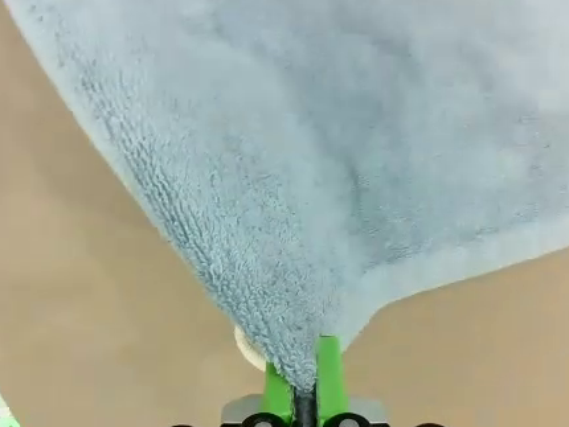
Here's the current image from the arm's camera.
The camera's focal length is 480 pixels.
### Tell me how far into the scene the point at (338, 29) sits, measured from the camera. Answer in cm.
20.7 centimetres

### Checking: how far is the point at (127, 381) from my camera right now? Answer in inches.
10.2 inches

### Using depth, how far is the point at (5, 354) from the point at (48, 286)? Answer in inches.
2.6 inches

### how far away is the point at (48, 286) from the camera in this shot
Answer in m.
0.248 metres

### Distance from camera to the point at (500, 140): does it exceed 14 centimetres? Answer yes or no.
Yes

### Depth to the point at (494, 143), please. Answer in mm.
220 millimetres

